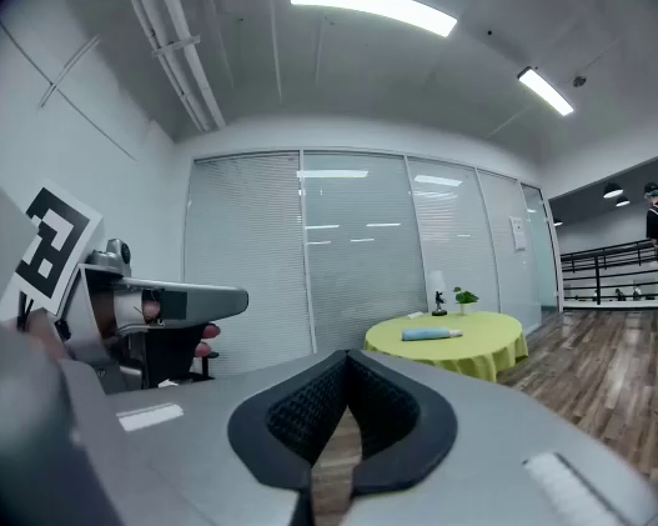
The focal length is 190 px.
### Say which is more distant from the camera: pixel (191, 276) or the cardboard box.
Can't see any cardboard box.

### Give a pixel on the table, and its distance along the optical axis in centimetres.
(475, 351), 65 cm

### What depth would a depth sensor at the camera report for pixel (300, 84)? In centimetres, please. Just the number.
172

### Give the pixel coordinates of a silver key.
Not in the image.

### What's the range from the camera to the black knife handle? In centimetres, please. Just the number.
Not in view.

